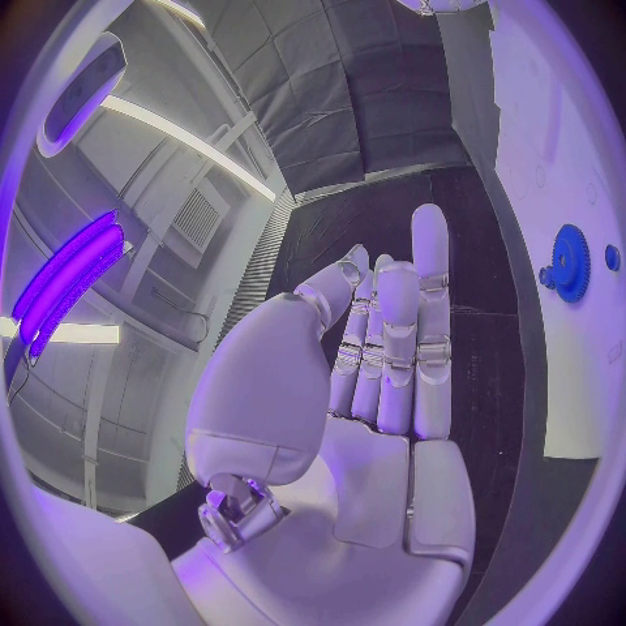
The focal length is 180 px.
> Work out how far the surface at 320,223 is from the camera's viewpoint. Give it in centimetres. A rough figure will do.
Roughly 123 centimetres.
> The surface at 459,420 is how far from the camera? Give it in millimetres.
About 504 millimetres from the camera.
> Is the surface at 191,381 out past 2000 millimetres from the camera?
no
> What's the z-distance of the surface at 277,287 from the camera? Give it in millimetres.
Maybe 1190 millimetres.
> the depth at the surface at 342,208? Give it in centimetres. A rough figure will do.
Roughly 119 centimetres from the viewpoint.
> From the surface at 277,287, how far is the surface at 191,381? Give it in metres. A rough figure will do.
Roughly 1.19 metres in a straight line.
